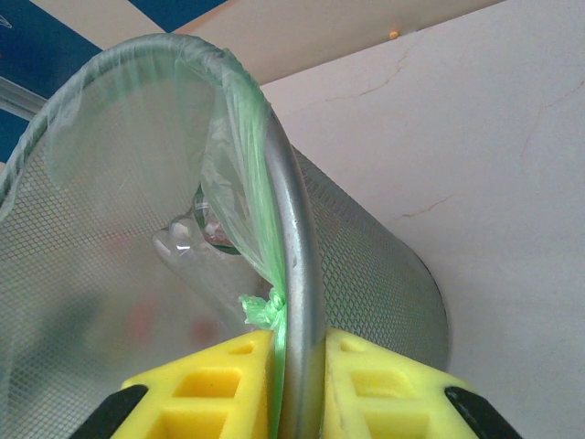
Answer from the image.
**Question:** Could you estimate how far the spot at 502,409 is from the camera? Round it. Say it as you would aloud.
**Answer:** twenty-eight centimetres

**Question:** I'd like the distance from the camera to the spot at 420,383. Round it. Say it as you would aloud.
**Answer:** seven centimetres

**Question:** depth of the spot at 209,67
Round it. Say it as you would aloud.
**Answer:** twelve centimetres

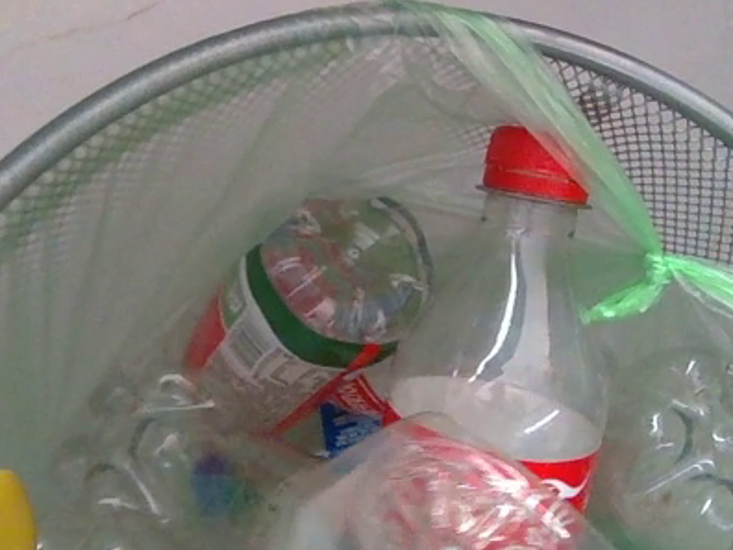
**Question:** Could you estimate how far the spot at 661,480 is from the camera? Round it. Say it as you would aloud.
**Answer:** twenty-one centimetres

**Question:** I'd like the distance from the camera to the spot at 611,78. Round it. Say it as you would aloud.
**Answer:** eighteen centimetres

**Question:** depth of the spot at 263,204
Round it. Say it as you would aloud.
**Answer:** twenty-one centimetres

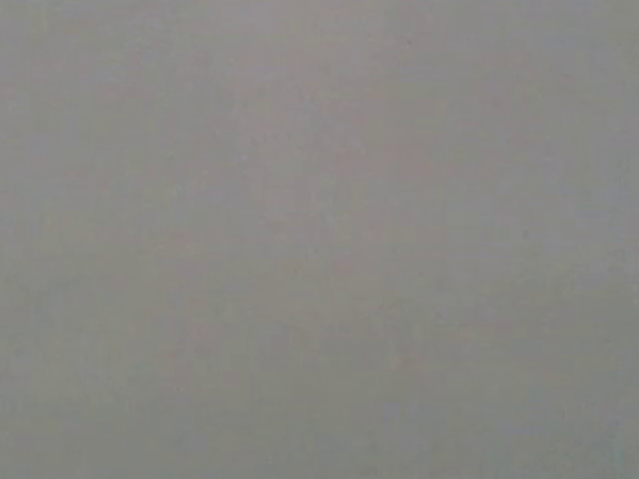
**Question:** Could you estimate how far the spot at 245,419 is from the camera? Round it. Say it as you would aloud.
**Answer:** seventeen centimetres

**Question:** I'd like the distance from the camera to the spot at 109,235. Round it. Say it as you would aloud.
**Answer:** nineteen centimetres

**Question:** depth of the spot at 331,159
Round it. Say it as you would aloud.
**Answer:** twenty centimetres

